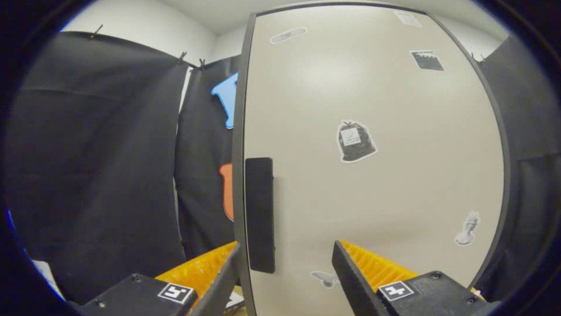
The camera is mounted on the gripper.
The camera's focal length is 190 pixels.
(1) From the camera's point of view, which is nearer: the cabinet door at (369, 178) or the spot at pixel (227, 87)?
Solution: The cabinet door at (369, 178).
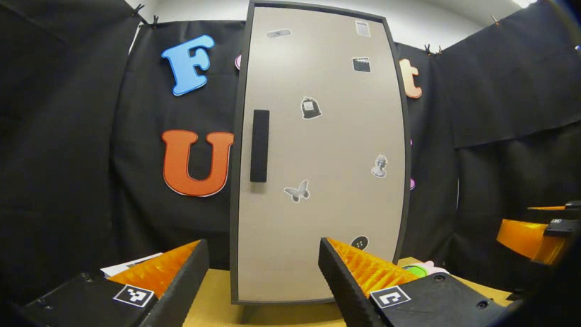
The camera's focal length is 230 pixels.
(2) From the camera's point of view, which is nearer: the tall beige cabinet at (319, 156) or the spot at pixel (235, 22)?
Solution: The tall beige cabinet at (319, 156).
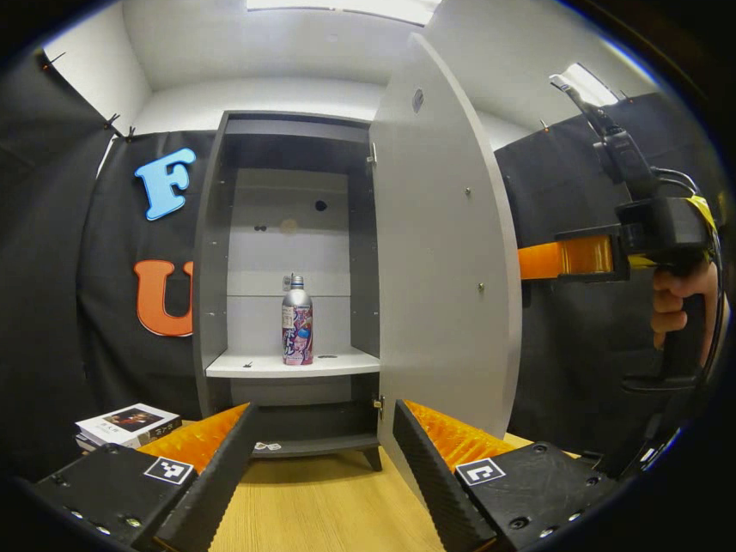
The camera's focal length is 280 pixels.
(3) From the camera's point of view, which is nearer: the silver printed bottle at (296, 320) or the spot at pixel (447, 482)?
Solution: The spot at pixel (447, 482).
